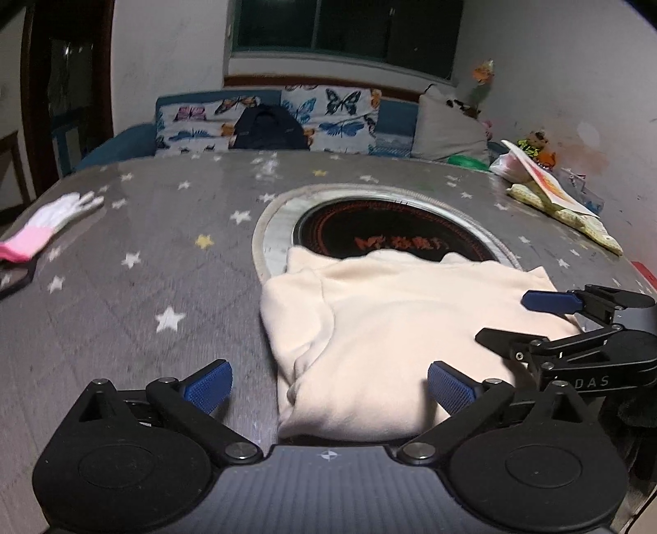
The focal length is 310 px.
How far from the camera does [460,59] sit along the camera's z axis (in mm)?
2080

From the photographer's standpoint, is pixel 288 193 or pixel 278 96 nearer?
pixel 288 193

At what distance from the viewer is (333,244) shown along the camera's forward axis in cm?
30.5

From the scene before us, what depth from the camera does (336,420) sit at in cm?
13.1

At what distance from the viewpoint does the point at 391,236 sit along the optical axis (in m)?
0.333

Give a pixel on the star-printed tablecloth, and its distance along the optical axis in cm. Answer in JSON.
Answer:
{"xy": [122, 267], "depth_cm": 23.5}

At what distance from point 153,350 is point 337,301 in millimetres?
133

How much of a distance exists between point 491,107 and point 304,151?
7.544 ft

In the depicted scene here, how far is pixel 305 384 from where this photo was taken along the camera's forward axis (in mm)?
130

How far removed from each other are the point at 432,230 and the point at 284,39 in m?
2.552

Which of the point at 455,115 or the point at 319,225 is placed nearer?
the point at 319,225

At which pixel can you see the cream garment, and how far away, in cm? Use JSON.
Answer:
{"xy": [393, 341], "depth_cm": 17.8}

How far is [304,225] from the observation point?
0.329m

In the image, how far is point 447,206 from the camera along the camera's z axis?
421mm

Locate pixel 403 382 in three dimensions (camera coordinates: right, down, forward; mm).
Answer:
(38, 49, 150)

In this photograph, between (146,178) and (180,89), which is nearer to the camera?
(146,178)

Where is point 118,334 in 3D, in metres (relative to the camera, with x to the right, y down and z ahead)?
(-0.152, 0.033, 0.180)

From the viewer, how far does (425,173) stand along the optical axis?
1.754ft

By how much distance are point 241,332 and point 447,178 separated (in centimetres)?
50.5
